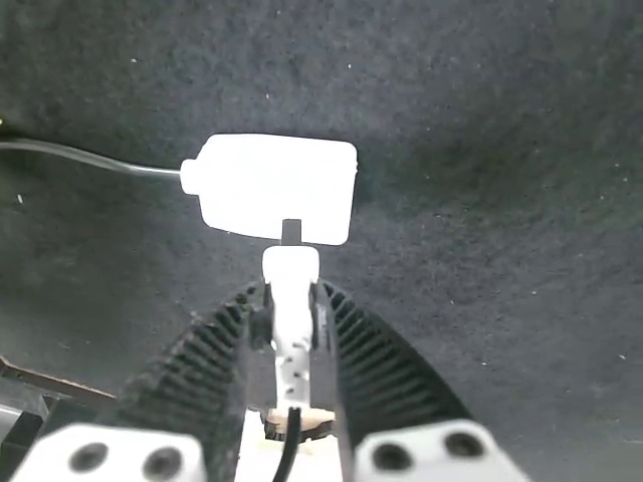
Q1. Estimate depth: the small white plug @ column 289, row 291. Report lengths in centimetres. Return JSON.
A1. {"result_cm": 12.9}

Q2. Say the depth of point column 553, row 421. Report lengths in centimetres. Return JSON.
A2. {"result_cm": 23.9}

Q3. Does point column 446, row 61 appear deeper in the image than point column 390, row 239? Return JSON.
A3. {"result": false}

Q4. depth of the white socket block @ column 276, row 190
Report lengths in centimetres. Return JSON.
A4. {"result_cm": 13.9}

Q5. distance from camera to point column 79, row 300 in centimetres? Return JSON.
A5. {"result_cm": 20.7}

